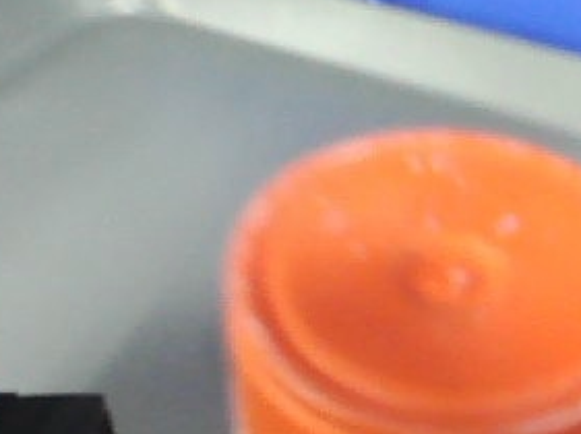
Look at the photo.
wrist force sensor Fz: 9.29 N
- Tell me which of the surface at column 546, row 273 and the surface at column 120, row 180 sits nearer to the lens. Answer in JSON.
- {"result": "surface at column 546, row 273"}
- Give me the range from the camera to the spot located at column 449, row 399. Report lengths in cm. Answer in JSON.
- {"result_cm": 8.9}
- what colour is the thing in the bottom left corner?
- black
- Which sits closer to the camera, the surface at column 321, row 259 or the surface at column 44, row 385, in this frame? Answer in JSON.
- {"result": "surface at column 321, row 259"}
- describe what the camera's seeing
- A blurry close-up of a round orange object with a raised nub in the middle of its top, on a grey surface with a pale edge and something blue behind it.
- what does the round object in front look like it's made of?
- It looks like it's made of shiny plastic.
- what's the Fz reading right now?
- 9.29 N
